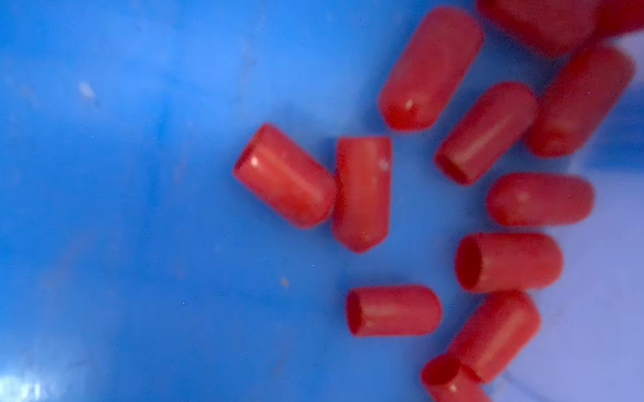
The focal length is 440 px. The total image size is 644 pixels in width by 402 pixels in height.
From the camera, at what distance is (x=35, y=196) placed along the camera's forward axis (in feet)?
0.234

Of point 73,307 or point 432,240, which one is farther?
point 432,240

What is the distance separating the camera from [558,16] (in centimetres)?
9.2

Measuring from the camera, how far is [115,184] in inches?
2.99

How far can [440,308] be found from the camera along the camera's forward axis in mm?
94

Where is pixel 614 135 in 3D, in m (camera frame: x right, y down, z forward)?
(0.053, -0.010, 0.099)

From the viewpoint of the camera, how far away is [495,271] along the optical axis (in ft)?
0.305

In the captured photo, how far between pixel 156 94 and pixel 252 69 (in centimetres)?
1.8

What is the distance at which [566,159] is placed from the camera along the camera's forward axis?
0.340 feet

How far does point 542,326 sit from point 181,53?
0.088 metres

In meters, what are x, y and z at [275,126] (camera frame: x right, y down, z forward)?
(-0.010, -0.013, 0.084)

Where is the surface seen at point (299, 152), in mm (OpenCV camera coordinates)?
(-5, -8, 81)

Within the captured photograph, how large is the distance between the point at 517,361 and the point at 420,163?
0.152ft

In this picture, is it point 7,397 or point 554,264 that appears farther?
point 554,264

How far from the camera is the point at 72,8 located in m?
0.071

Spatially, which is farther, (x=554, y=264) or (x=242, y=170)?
(x=554, y=264)

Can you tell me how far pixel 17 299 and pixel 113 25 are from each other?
0.050 m

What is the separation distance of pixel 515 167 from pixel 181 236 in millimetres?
69

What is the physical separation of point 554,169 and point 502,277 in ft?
0.080

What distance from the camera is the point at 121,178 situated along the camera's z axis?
0.076 m

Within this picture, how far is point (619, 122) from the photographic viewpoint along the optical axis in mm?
99
